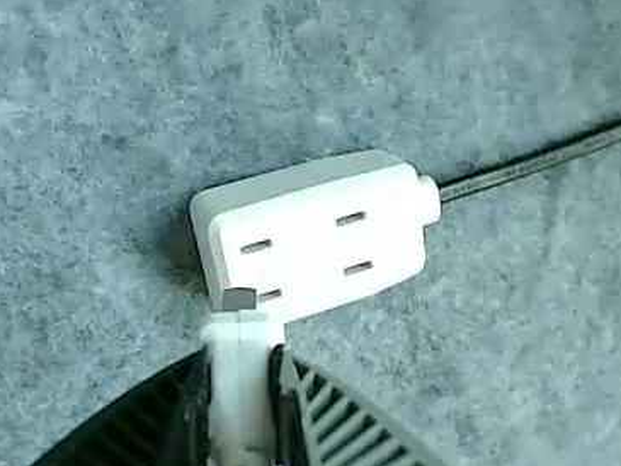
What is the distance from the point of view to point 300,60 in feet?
0.581

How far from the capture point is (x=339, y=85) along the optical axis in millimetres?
182

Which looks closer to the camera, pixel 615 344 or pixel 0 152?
pixel 0 152

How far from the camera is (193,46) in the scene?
0.552ft

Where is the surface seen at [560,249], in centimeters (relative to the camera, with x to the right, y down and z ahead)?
(6.9, 0.5, 21.8)

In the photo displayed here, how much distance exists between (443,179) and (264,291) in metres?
0.057

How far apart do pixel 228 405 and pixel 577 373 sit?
0.142 meters

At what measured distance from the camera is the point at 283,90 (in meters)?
0.178

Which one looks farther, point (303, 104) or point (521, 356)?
point (521, 356)

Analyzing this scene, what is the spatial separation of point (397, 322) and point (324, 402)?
9.6 cm

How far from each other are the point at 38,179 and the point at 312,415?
0.090 m

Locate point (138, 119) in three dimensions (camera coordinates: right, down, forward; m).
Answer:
(-0.038, -0.025, 0.169)

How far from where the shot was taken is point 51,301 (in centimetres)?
17.4

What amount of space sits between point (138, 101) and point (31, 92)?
0.073 feet

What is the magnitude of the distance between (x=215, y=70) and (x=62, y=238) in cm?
5.1

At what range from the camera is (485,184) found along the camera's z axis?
20.3cm

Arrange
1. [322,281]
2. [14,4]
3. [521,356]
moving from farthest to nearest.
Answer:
[521,356]
[322,281]
[14,4]

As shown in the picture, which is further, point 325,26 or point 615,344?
point 615,344

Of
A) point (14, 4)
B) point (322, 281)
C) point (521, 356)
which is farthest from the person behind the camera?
point (521, 356)

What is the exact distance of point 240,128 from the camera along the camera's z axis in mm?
177

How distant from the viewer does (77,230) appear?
17.1 centimetres

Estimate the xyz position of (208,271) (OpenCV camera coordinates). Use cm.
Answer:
(-2.4, 0.9, 17.6)

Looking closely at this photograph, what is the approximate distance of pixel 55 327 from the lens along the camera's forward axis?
176 mm
